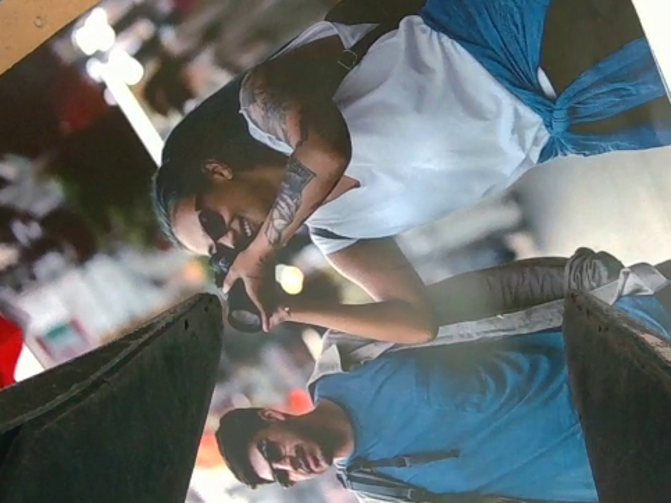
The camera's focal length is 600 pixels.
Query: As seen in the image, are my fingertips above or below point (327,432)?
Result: above
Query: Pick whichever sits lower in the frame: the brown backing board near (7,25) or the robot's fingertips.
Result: the robot's fingertips
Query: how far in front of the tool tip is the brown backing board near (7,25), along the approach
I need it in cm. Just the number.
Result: 10.8
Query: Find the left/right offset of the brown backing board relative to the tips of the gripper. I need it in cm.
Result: 13.4 to the left
